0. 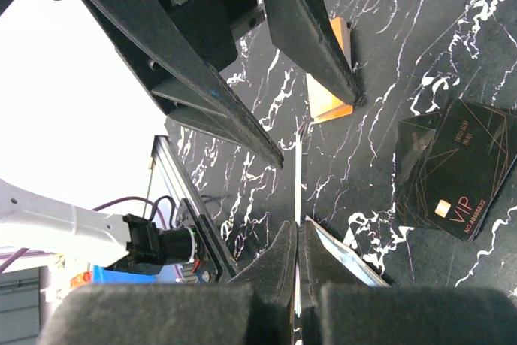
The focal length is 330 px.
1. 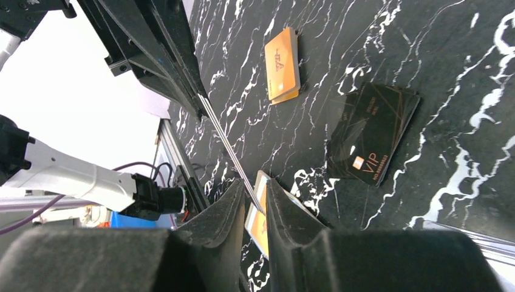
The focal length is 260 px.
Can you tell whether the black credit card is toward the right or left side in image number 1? right
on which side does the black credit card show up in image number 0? right
